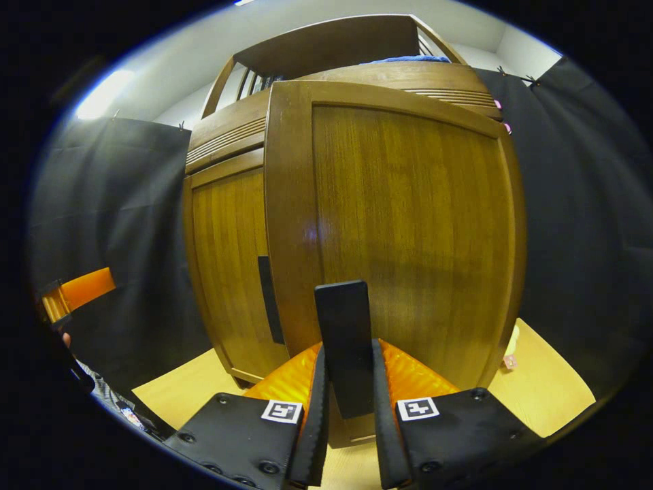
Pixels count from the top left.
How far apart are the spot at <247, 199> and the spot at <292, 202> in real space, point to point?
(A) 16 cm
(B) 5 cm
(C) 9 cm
A

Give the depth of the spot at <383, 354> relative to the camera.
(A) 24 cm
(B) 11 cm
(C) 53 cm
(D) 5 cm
B

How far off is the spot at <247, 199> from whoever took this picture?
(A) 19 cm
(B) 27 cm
B

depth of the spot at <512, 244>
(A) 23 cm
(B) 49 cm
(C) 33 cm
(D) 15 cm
D

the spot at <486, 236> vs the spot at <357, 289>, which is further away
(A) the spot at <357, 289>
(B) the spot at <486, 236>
B

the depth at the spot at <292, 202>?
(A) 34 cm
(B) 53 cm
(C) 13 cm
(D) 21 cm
C

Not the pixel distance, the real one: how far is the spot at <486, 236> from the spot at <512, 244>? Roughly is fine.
4 cm

